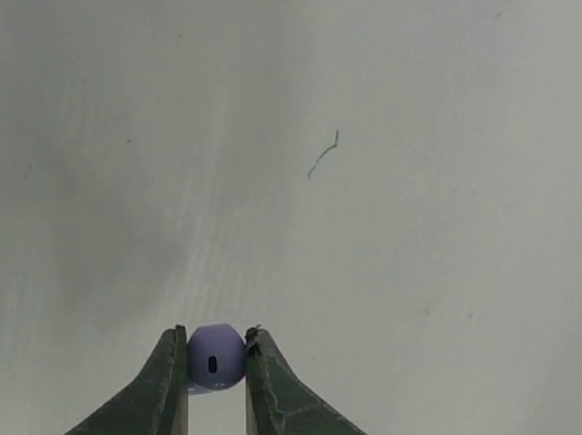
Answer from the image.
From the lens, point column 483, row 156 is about 230 millimetres away.
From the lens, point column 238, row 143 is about 173 millimetres away.
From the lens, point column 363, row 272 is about 213 millimetres away.
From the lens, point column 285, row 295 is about 197 millimetres away.
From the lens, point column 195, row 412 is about 190 millimetres away.
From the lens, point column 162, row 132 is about 160 millimetres away.
